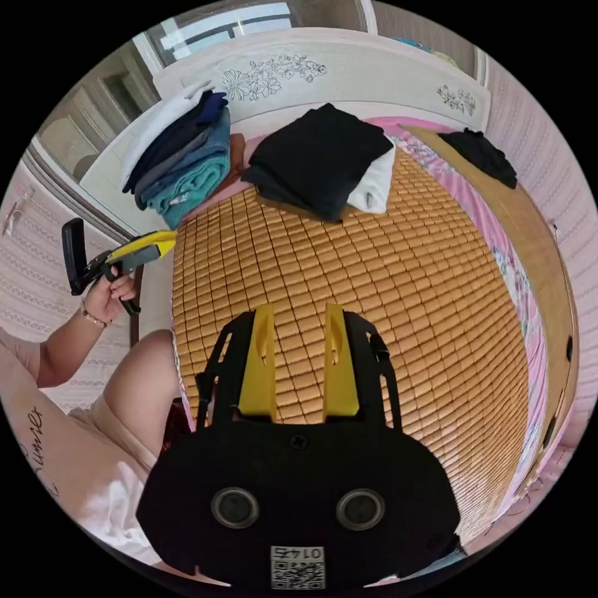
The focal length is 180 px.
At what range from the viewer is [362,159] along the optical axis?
0.302 metres

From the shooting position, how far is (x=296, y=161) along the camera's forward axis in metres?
0.303
